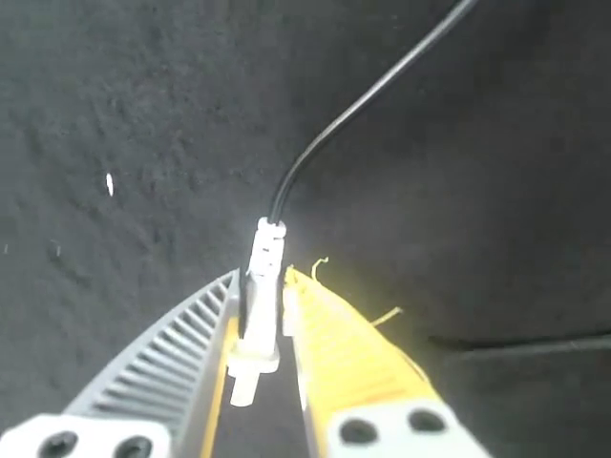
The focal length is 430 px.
Which one is less deep in the scene, the plug at (256,329) or the spot at pixel (336,157)? -> plug at (256,329)
What's the as-the-crow-flies distance from the spot at pixel (528,210) to the plug at (256,329)? In centimeters, please. -> 11.3
Guess how far the spot at pixel (494,100) is from the lens. In centimeters, please. -> 15.2
